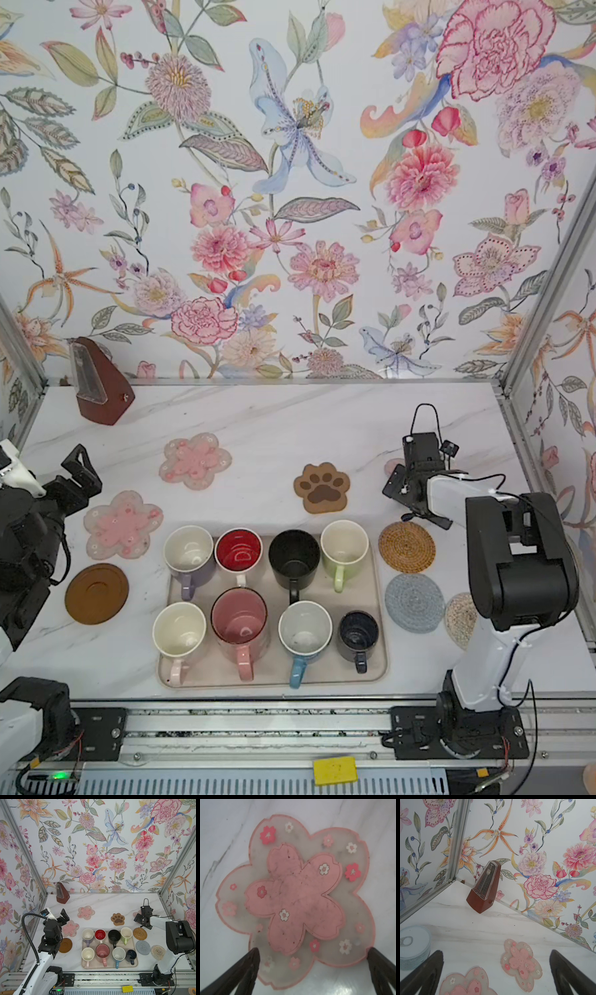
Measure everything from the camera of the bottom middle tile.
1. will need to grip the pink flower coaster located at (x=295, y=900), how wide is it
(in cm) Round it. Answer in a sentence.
In reality, the pink flower coaster located at (x=295, y=900) is 15 centimeters wide.
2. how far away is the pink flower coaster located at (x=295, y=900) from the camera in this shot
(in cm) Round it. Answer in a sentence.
Seen from the camera, the pink flower coaster located at (x=295, y=900) lies at a depth of 11 centimeters.
